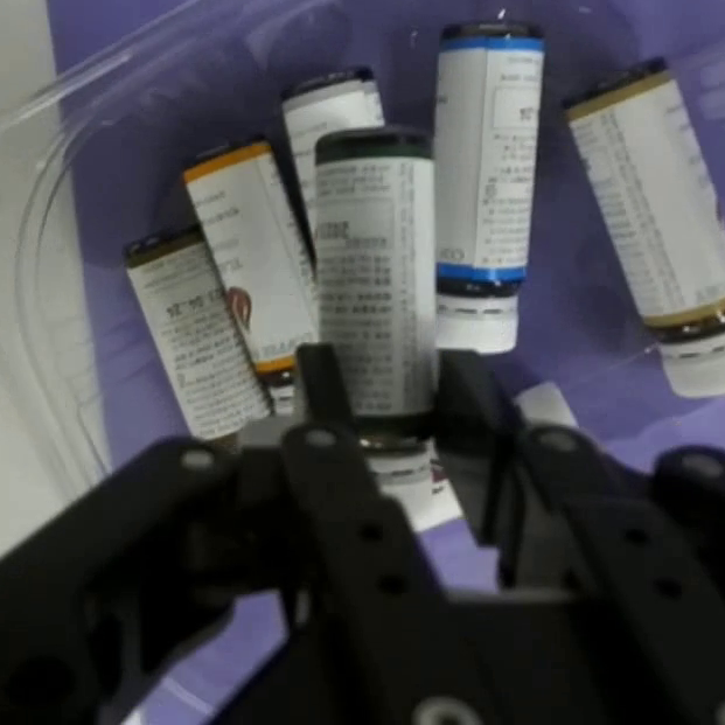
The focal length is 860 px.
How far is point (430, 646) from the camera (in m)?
0.077
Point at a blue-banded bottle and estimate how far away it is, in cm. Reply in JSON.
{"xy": [489, 164], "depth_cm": 20.0}
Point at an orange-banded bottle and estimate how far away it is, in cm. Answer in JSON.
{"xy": [251, 257], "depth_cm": 21.5}
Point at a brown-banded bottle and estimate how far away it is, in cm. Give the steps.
Position in the image: (199, 340)
Edges: (157, 351), (240, 318)
Size in the image = sqrt((240 - 157)**2 + (351 - 318)**2) = 89 px
Actual size ~ 2.3 cm
Depth = focal length * actual size / size in the image = 860 * 2.3 / 89 = 22.2 cm
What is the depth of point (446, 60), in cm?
20.0
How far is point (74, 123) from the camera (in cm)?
24.6
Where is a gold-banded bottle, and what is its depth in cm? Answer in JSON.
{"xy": [663, 206], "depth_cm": 19.4}
